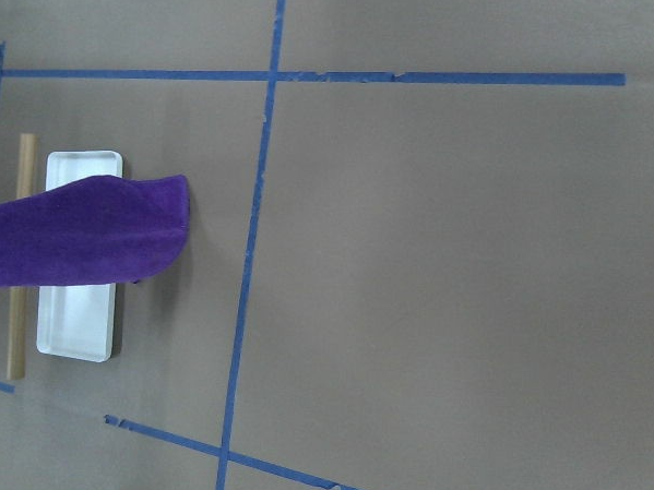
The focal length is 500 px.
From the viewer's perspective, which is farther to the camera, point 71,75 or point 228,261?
point 71,75

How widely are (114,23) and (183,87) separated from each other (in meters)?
0.132

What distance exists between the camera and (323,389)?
0.495 meters

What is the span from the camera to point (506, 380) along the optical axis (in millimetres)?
437

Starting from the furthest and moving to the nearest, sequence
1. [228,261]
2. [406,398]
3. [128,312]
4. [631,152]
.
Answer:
1. [128,312]
2. [228,261]
3. [406,398]
4. [631,152]

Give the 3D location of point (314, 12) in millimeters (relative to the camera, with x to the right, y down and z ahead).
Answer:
(-12, -234, 504)

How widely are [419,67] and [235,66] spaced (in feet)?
0.648

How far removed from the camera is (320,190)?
499 millimetres

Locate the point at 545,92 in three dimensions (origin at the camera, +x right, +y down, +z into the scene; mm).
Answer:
(187, -131, 429)

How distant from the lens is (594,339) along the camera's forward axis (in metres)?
0.414

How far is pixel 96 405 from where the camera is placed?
1.942 feet

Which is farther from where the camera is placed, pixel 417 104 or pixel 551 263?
pixel 417 104

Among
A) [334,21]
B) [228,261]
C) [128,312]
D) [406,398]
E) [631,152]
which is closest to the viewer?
[631,152]

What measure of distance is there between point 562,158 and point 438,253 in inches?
5.18

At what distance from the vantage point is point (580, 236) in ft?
1.373

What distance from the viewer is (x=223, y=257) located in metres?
0.536

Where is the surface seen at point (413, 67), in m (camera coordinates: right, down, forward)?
(0.081, -0.166, 0.469)

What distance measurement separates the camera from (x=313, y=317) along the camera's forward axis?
1.640ft

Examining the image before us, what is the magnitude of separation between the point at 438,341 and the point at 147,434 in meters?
0.343

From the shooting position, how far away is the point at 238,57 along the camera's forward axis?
1.751ft

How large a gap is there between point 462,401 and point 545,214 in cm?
17.9

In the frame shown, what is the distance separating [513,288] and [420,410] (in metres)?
0.139
